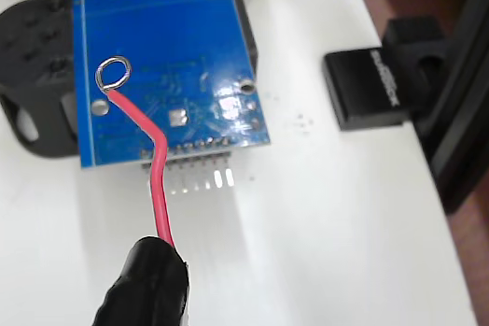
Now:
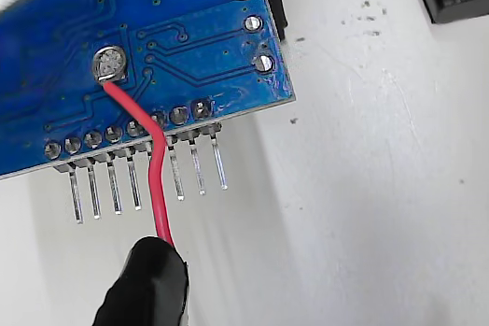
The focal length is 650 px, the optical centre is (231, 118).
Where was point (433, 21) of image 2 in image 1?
[341, 129]
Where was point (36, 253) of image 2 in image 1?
[83, 240]
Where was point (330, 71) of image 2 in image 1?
[276, 152]
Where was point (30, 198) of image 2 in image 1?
[81, 207]
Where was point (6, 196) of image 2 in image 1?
[63, 204]
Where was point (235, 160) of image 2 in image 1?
[216, 196]
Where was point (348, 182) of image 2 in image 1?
[283, 214]
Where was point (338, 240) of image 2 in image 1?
[275, 245]
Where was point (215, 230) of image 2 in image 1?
[202, 234]
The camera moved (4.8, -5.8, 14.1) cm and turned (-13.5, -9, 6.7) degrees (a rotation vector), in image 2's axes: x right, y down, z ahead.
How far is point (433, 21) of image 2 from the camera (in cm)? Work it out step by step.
Same point in image 1: (341, 129)
Lens distortion: too large to triangulate
Depth by eye ≈ 22.5 cm
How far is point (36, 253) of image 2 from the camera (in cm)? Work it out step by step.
Same point in image 1: (83, 240)
Lens distortion: too large to triangulate
Depth by eye ≈ 22.0 cm
